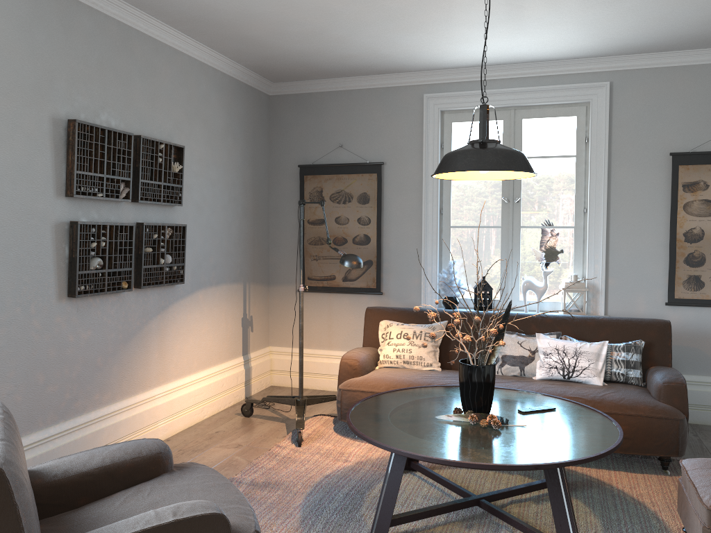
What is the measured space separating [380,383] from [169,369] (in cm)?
146

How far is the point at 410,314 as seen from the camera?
4.65 m

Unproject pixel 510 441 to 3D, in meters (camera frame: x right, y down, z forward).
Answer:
(0.67, 0.77, 2.67)

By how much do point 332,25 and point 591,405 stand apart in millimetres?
2855

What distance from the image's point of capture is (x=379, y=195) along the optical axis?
5.27 metres

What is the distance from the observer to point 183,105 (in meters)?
4.33

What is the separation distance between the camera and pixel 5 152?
2954mm

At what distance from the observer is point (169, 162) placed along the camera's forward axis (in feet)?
13.4

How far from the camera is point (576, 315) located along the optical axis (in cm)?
435

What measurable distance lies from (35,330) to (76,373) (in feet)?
1.30

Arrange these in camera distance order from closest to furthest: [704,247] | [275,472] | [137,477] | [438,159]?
[137,477], [275,472], [704,247], [438,159]

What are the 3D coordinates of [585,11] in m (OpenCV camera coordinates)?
(1.39, -1.52, 3.72)

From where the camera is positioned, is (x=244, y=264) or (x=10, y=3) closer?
(x=10, y=3)

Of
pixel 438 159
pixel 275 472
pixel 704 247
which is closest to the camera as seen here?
pixel 275 472

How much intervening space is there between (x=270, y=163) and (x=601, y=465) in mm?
3647

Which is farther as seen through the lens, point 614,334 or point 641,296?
point 641,296

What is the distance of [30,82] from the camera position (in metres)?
3.09

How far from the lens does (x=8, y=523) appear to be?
1.55 metres

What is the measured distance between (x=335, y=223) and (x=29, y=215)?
8.97 feet

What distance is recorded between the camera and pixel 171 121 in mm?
4204

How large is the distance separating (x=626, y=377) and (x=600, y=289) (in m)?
0.95

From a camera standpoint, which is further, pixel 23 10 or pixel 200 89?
pixel 200 89

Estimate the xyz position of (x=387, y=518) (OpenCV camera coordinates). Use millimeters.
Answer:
(139, 1125, 2710)
